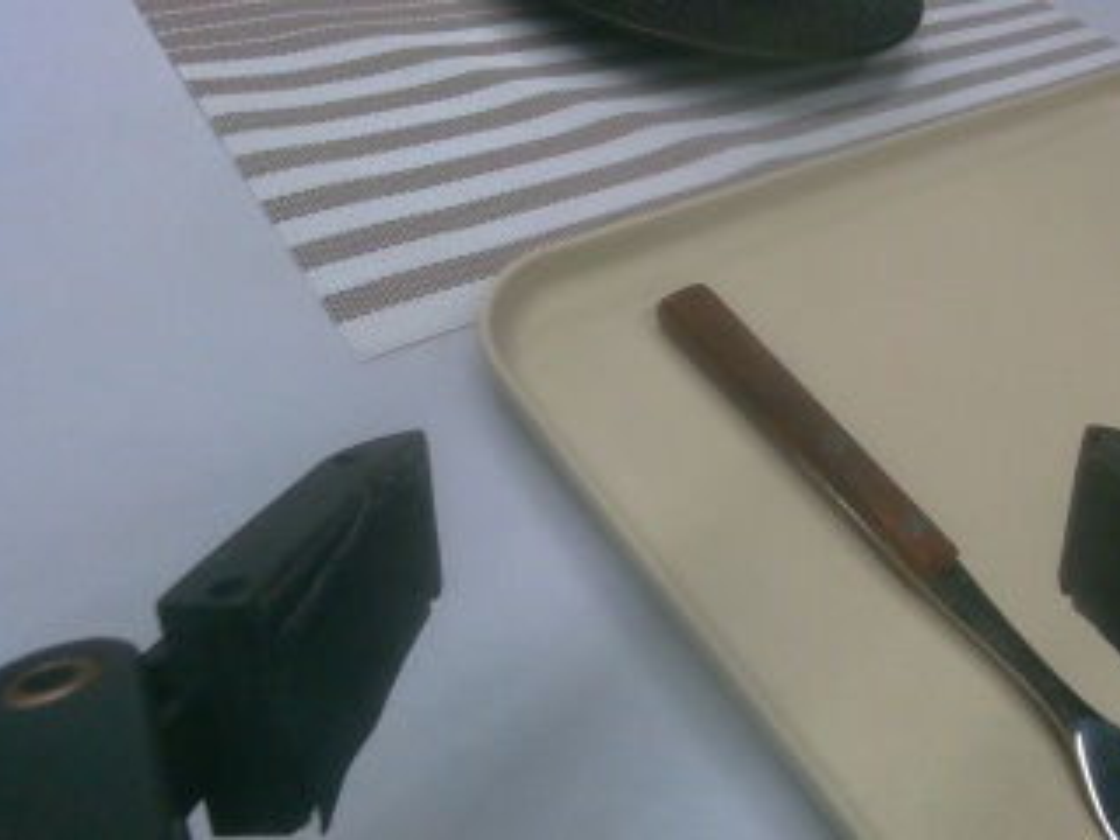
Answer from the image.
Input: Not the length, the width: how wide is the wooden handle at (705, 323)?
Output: Somewhere near 1.4 cm.
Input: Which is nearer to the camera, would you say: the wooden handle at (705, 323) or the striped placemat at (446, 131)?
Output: The wooden handle.
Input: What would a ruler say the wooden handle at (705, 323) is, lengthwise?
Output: My estimate is 9.8 cm.
